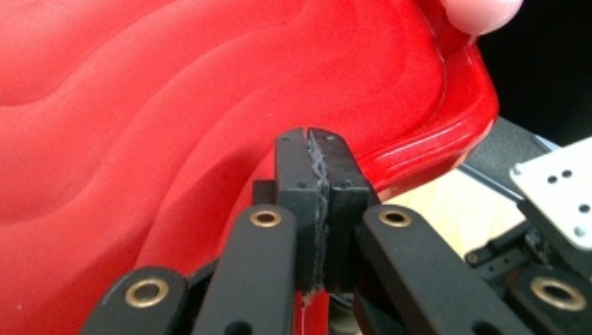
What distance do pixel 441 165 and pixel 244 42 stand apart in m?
0.100

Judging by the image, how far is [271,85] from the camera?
16.1 cm

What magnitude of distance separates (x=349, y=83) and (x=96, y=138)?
111 millimetres

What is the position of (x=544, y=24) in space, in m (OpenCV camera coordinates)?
(0.418, -0.241, 0.646)

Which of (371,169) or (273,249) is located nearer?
(273,249)

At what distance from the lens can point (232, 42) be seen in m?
0.163

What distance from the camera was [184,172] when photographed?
13.4 centimetres

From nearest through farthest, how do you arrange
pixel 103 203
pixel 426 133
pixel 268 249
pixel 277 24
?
1. pixel 268 249
2. pixel 103 203
3. pixel 426 133
4. pixel 277 24

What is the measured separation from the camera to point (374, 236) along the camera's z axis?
0.070m

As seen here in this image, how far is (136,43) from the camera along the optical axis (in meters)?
0.144

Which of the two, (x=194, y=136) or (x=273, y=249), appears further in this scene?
(x=194, y=136)

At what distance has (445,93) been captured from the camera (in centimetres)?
18.7

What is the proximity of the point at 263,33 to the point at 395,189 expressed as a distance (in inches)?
3.65

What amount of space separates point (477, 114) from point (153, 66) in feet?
0.451

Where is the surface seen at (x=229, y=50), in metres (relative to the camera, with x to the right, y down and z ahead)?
(-0.030, -0.052, 0.160)

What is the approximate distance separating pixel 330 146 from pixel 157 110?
0.075 metres

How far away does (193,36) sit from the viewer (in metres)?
0.156

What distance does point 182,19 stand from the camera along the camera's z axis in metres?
0.156

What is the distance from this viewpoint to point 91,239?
0.384ft

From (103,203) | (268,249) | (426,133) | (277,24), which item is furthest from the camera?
(277,24)

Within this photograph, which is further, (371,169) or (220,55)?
(220,55)

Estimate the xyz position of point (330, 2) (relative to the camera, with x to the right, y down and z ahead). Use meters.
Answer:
(0.018, -0.086, 0.192)

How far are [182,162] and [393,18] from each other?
0.140 metres
